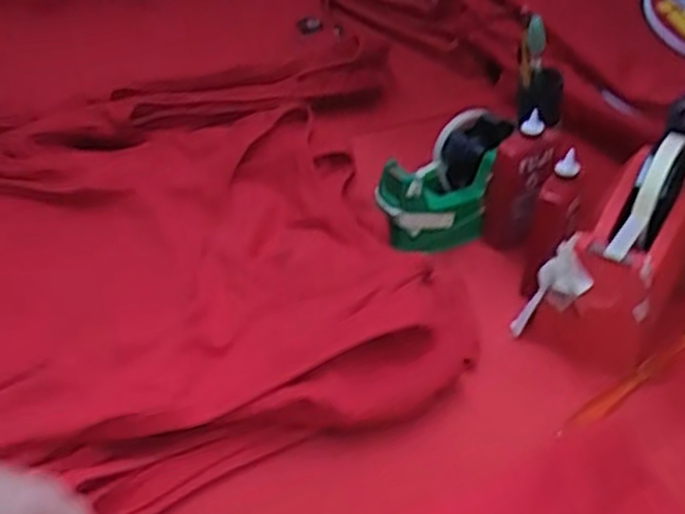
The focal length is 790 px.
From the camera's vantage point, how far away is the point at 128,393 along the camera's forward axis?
48.1cm

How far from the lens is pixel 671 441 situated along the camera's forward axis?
0.514 m

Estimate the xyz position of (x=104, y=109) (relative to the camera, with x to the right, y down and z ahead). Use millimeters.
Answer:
(-240, -149, 783)

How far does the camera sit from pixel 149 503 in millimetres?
466

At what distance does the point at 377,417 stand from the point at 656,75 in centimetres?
45.2

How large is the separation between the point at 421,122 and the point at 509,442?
1.501 ft

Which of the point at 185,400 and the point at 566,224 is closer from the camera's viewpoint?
the point at 185,400

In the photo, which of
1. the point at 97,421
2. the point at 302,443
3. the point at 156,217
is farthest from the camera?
the point at 156,217

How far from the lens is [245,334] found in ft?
1.816

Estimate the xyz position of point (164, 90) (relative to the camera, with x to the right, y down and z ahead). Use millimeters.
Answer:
(-190, -178, 833)

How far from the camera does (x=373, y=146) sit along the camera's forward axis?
31.89 inches

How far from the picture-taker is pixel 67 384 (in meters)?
0.492

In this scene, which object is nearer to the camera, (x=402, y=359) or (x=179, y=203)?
(x=402, y=359)

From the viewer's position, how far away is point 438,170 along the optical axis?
68.6 centimetres

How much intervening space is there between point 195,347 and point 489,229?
294 mm

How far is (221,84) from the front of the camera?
2.840 feet

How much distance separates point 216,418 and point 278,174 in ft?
0.945

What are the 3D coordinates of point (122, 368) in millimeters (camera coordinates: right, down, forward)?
(-141, 72, 499)

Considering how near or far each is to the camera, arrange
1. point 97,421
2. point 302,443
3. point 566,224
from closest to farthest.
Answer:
point 97,421 < point 302,443 < point 566,224

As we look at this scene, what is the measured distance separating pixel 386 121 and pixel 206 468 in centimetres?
48.6

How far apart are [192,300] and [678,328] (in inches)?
14.17

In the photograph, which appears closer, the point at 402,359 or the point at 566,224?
the point at 402,359

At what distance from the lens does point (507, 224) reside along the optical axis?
2.222 feet
